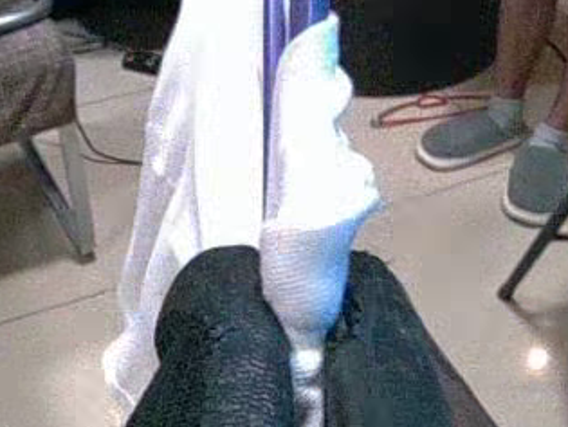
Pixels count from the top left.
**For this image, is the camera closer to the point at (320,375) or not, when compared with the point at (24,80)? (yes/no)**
yes

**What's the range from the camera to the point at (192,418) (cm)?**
~6.1 centimeters

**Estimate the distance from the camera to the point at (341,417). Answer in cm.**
~6.4 centimeters

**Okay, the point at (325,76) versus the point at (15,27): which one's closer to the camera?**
the point at (325,76)

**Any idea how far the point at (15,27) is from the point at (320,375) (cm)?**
~103.2 centimeters

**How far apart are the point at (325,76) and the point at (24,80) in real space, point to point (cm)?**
~97.2 centimeters

